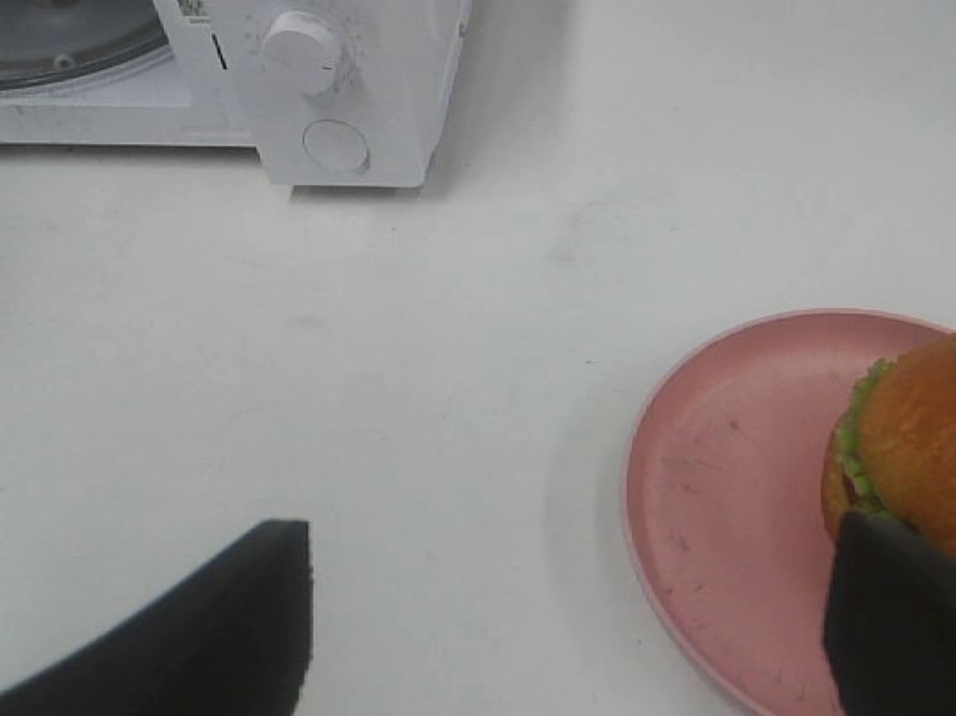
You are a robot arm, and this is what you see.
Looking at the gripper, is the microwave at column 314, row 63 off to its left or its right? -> left
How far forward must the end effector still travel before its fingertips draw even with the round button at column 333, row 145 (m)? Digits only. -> 0.41
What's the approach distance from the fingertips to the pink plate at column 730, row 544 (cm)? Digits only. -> 22
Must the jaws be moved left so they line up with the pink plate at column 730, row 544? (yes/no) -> No
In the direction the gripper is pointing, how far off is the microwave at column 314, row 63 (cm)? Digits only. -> 37
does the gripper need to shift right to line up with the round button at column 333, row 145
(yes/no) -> No
